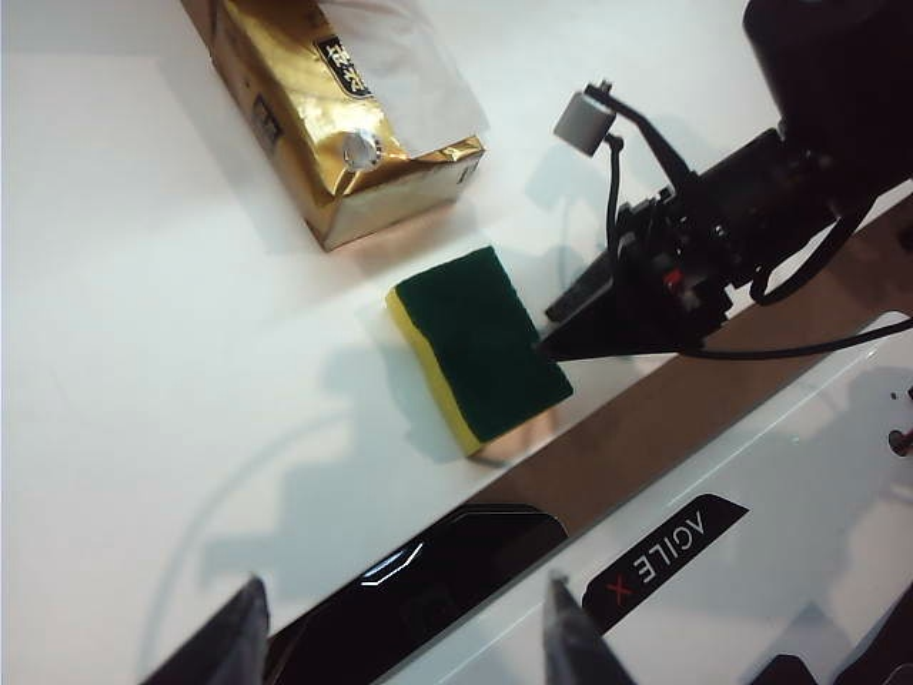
- gripper opening for the sponge: 7.0 cm
- the sponge length estimate: 10.2 cm
